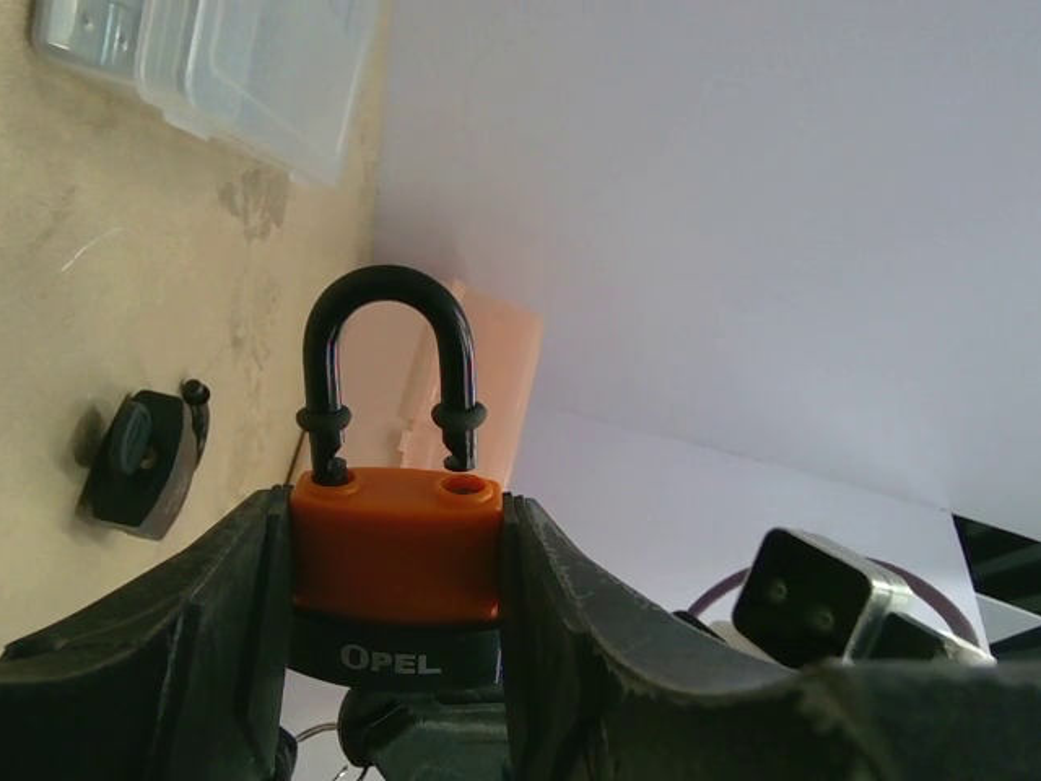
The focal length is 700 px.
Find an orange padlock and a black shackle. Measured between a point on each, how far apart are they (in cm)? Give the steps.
Orange padlock: at (394, 527), depth ≈ 12.5 cm
Black shackle: at (376, 283), depth ≈ 12.5 cm
Difference across the image ≈ 4.4 cm
Depth difference = 12.5 - 12.5 = 0.0 cm
Total distance = √(difference across the image² + depth difference²) = √(4.4² + 0.0²) = 4.4 cm
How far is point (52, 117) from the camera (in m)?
0.198
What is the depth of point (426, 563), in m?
0.126
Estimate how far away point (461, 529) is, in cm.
12.5
